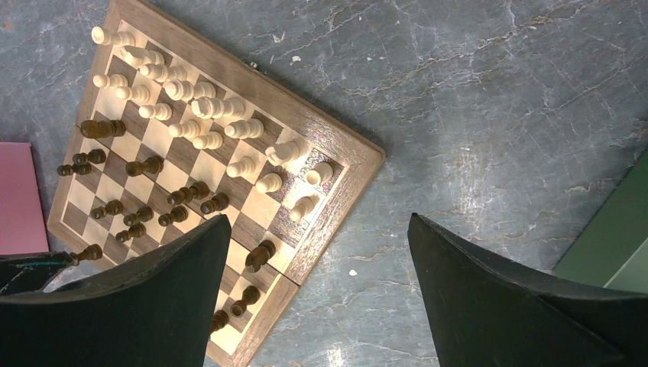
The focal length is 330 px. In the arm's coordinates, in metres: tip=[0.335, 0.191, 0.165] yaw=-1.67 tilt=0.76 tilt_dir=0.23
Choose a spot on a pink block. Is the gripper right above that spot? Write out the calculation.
Pink block: at (23, 236)
Going straight down, the gripper lands at: (365, 180)
Error right in the picture ≈ -0.415 m
Error up in the picture ≈ -0.085 m
Picture right, in the arm's axes = (cos(yaw), sin(yaw)) = (cos(-1.67), sin(-1.67)) = (-0.099, -0.995)
Picture up, in the arm's axes = (-sin(yaw), cos(yaw)) = (0.995, -0.099)
Move = error right × picture right + error up × picture up = -0.415 × (-0.099, -0.995) + (-0.085) × (0.995, -0.099) = (-0.043, 0.421) m
New position = tip + move = (0.335, 0.191) + (-0.043, 0.421) = (0.292, 0.612) m
Distance to move = √((-0.043)² + 0.421²) = 0.423 m
Lined up (within 0.02 m)? 0.423 ≥ 0.02, so no
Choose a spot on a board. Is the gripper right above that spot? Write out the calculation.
Board: at (296, 122)
Going straight down, the gripper lands at: (365, 180)
Error right in the picture ≈ -0.058 m
Error up in the picture ≈ 0.046 m
Picture right, in the arm's axes = (cos(yaw), sin(yaw)) = (cos(-1.67), sin(-1.67)) = (-0.099, -0.995)
Picture up, in the arm's axes = (-sin(yaw), cos(yaw)) = (0.995, -0.099)
Move = error right × picture right + error up × picture up = -0.058 × (-0.099, -0.995) + 0.046 × (0.995, -0.099) = (0.052, 0.053) m
New position = tip + move = (0.335, 0.191) + (0.052, 0.053) = (0.387, 0.244) m
Distance to move = √(0.052² + 0.053²) = 0.074 m
Lined up (within 0.02 m)? 0.074 ≥ 0.02, so no
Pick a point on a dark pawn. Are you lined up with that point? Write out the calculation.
Dark pawn: at (257, 258)
Going straight down, the gripper lands at: (365, 180)
Error right in the picture ≈ -0.084 m
Error up in the picture ≈ -0.065 m
Picture right, in the arm's axes = (cos(yaw), sin(yaw)) = (cos(-1.67), sin(-1.67)) = (-0.099, -0.995)
Picture up, in the arm's axes = (-sin(yaw), cos(yaw)) = (0.995, -0.099)
Move = error right × picture right + error up × picture up = -0.084 × (-0.099, -0.995) + (-0.065) × (0.995, -0.099) = (-0.056, 0.090) m
New position = tip + move = (0.335, 0.191) + (-0.056, 0.090) = (0.279, 0.281) m
Distance to move = √((-0.056)² + 0.090²) = 0.106 m
Lined up (within 0.02 m)? 0.106 ≥ 0.02, so no
